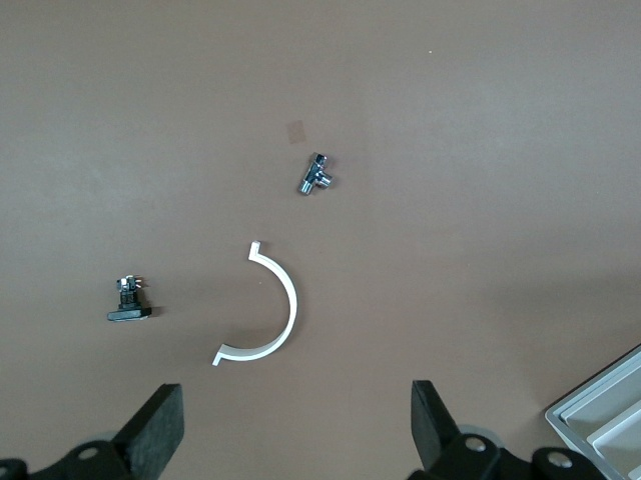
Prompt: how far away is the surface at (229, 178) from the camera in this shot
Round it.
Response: 56 cm

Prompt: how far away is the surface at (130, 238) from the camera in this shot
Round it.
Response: 57 cm

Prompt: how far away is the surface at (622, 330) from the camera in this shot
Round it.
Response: 57 cm

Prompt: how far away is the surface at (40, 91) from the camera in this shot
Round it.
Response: 55 cm

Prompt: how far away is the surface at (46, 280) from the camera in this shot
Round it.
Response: 58 cm

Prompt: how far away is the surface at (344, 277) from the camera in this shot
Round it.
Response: 57 cm

